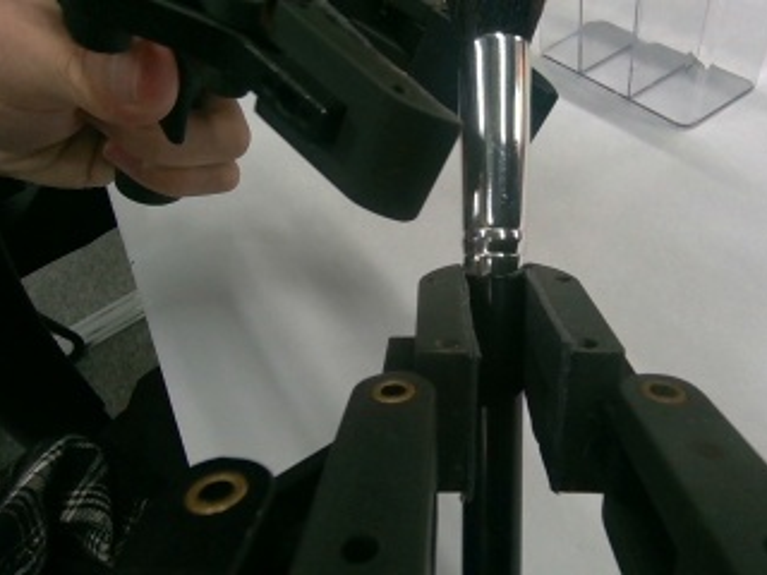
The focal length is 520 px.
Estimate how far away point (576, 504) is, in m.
0.18
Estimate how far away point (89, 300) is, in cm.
133.9
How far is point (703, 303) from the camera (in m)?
0.22
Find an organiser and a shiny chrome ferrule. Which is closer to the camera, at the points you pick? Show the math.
Organiser: at (657, 56), depth ≈ 26.9 cm
Shiny chrome ferrule: at (494, 144), depth ≈ 8.8 cm
Depths: 8.8 < 26.9
Answer: shiny chrome ferrule
